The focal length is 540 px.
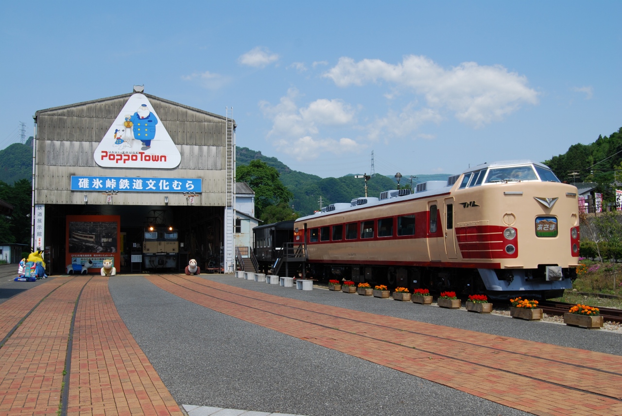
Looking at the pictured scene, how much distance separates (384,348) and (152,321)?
553 cm

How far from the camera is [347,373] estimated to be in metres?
6.66

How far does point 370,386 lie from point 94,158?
30.4 m

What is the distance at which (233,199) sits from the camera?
34.9 meters

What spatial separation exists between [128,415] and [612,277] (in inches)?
882

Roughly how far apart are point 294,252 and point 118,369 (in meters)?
20.4

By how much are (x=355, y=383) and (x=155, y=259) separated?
115ft

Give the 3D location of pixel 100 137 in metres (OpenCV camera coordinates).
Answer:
(-12.76, -4.25, 32.94)

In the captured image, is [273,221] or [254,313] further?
[273,221]

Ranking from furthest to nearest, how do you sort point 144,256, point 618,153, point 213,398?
point 618,153 > point 144,256 > point 213,398

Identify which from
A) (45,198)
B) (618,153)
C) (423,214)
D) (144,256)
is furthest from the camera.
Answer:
(618,153)

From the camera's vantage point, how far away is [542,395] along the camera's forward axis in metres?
5.65

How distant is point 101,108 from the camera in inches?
1302

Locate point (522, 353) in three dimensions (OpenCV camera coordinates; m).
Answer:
(3.08, 2.11, 7.91)

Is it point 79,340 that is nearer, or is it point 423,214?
point 79,340

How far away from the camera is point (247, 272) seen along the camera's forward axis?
2948 centimetres

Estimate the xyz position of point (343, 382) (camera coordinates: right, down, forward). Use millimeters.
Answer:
(373, 2010, 6273)

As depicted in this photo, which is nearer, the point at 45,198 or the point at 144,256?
the point at 45,198

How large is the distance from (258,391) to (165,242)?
35.2 metres

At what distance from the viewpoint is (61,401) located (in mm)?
5543

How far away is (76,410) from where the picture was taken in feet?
17.1

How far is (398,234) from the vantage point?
1725 cm

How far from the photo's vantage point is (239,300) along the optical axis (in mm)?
16406
